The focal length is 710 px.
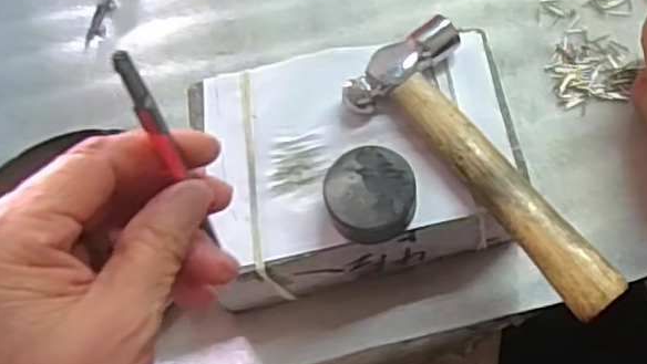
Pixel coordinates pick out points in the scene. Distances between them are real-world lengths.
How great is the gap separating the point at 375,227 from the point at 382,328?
0.219 ft

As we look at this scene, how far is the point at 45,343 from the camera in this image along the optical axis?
0.733ft

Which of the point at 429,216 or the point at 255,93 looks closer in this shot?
the point at 429,216

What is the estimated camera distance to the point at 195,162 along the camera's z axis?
271 mm

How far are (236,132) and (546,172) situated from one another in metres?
0.16

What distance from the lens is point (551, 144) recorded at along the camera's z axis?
379 mm

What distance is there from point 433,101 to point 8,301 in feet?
0.57

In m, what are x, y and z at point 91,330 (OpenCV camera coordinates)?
(-0.064, 0.042, 0.229)

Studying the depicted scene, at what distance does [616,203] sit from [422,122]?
12.7 cm

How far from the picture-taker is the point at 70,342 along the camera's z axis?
0.741 ft

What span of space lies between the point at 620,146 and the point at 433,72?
0.12 m

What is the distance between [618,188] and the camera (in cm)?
36.3

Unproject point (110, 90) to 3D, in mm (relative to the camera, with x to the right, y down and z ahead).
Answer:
(-112, -51, 417)

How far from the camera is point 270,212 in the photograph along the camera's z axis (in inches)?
12.80

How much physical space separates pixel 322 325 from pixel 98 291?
0.14 m

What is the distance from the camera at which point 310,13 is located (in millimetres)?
434

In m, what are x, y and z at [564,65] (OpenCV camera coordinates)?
(0.142, -0.068, 0.399)

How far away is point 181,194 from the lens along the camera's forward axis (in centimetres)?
26.2

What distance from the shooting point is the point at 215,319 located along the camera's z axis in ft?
1.20
